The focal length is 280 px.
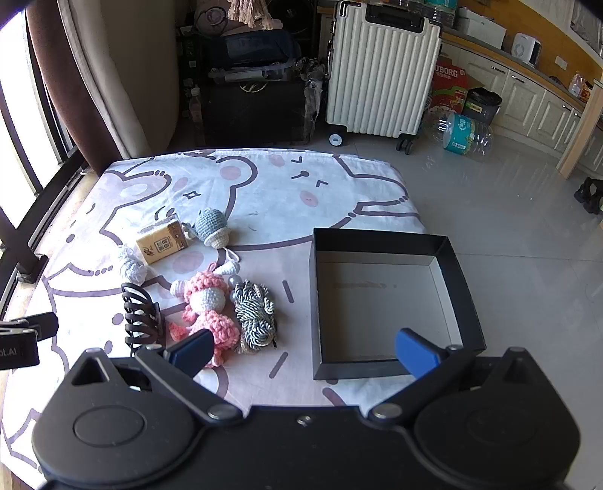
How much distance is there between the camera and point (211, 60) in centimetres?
75.9

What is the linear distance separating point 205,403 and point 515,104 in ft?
6.436

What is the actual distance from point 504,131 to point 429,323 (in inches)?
66.59

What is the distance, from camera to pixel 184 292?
1.142 feet

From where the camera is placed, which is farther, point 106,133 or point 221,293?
point 106,133

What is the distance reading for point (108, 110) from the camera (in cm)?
44.3

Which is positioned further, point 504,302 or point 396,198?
point 504,302

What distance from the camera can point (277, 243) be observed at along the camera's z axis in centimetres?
43.0

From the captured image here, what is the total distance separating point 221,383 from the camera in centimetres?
29.5

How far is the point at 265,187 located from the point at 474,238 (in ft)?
2.035

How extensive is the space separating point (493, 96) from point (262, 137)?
1.137 meters

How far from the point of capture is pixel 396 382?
1.009ft

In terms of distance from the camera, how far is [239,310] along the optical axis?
32.5 cm

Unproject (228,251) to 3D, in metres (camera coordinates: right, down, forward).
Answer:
(-0.119, -0.015, 0.413)

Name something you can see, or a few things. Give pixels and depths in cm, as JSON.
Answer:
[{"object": "tiled floor", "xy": [508, 210], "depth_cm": 84.2}, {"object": "cartoon-print cloth", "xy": [271, 188], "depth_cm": 51.8}, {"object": "white suitcase", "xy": [381, 71], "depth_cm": 74.4}, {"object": "black box", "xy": [467, 301], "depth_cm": 31.4}]

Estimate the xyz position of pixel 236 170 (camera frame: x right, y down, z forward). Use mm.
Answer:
(-146, -187, 543)

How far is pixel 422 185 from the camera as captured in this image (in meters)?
0.861

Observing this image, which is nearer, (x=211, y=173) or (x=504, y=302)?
(x=211, y=173)
